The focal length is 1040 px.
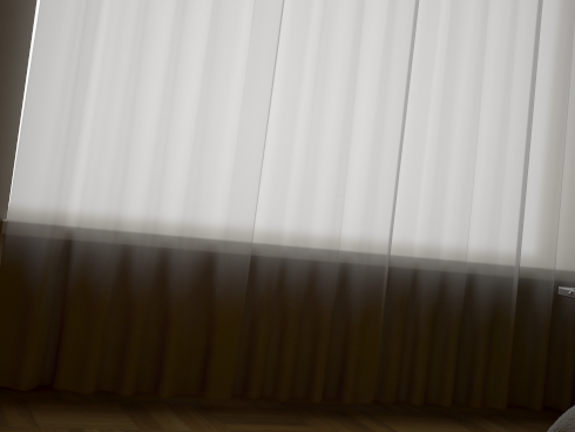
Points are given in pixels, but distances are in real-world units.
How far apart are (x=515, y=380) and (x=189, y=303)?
115 centimetres

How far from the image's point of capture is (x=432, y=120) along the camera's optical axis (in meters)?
3.30

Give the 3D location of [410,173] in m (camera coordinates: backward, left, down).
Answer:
(-3.27, -0.38, -0.14)

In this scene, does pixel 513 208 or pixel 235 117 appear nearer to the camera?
pixel 235 117

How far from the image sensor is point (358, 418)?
3.23 meters

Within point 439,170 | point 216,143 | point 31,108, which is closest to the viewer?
point 31,108

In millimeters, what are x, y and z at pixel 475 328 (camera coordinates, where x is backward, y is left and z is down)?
(-3401, -591, 344)

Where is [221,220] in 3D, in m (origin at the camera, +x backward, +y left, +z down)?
(-3.07, 0.19, 0.01)

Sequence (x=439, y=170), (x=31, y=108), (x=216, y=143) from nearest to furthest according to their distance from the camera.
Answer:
(x=31, y=108) < (x=216, y=143) < (x=439, y=170)

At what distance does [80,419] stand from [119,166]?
2.20 ft

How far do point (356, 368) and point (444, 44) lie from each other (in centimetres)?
103

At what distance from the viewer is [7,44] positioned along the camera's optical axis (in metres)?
2.84

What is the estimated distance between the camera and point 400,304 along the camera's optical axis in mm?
3293

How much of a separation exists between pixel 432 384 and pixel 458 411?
19cm

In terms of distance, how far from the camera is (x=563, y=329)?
3532mm

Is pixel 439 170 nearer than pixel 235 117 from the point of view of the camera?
No

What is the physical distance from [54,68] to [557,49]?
167 cm

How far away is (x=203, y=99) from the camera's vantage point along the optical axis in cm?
295

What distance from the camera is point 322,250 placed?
318 centimetres

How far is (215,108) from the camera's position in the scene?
300 centimetres

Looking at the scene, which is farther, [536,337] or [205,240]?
[536,337]

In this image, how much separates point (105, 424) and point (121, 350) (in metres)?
0.24

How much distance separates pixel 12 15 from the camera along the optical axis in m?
2.84
